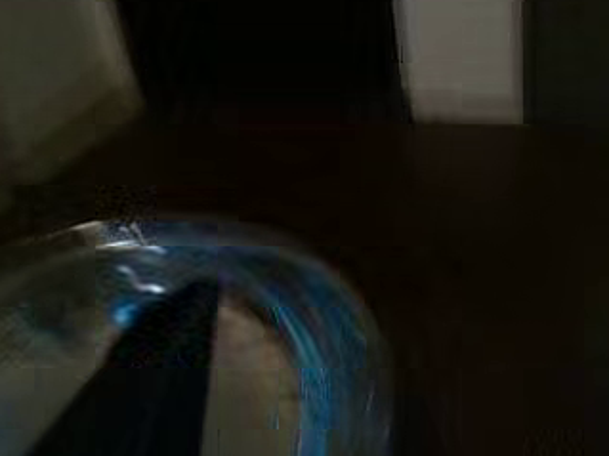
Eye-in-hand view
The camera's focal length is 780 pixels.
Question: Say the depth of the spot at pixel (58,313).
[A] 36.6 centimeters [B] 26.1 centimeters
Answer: [B]

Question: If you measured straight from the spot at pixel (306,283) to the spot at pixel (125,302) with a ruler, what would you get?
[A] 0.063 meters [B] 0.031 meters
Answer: [A]

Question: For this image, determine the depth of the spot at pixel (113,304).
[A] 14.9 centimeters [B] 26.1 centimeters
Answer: [B]

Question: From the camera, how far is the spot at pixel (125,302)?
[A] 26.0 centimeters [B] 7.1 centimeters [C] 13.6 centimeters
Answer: [A]

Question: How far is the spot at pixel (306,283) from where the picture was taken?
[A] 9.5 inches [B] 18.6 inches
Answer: [A]

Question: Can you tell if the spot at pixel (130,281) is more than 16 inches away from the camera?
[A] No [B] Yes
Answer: [A]

